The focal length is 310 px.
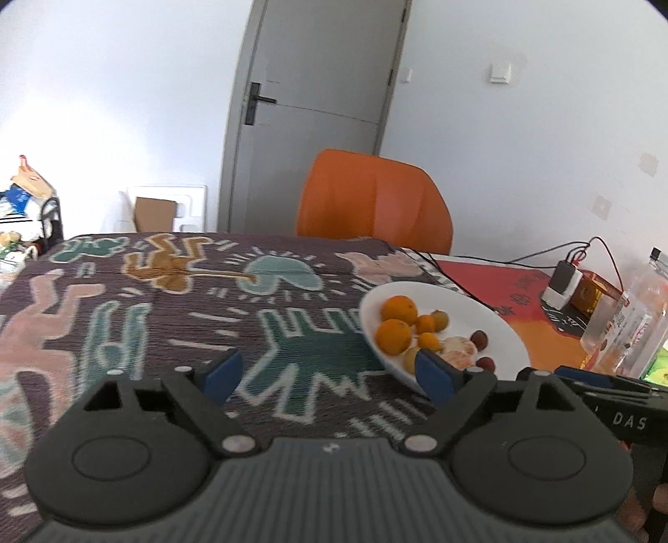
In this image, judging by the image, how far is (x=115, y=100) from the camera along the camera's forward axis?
113.2cm

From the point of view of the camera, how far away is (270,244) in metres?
0.516

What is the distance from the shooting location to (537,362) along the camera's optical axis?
368mm

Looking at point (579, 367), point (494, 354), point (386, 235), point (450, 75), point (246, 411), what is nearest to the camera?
point (246, 411)

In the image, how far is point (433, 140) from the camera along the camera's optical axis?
4.262 ft

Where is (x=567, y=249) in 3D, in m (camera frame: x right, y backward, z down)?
(0.703, -0.722, -0.088)

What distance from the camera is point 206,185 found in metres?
1.550

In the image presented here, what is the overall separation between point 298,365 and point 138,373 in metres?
0.149

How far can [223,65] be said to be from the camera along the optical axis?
1.252 m

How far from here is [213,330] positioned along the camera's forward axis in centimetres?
30.0

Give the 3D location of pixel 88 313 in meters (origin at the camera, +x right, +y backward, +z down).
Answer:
(-0.269, -0.266, 0.037)

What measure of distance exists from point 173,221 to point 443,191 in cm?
137.1

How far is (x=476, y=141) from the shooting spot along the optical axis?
104.6 cm

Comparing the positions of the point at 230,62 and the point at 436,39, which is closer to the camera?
the point at 436,39

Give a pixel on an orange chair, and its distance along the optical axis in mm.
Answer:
(375,200), 875 mm

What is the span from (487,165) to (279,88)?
1110 millimetres

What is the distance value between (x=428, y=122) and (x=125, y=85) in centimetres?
157.4

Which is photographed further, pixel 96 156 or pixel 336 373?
pixel 96 156
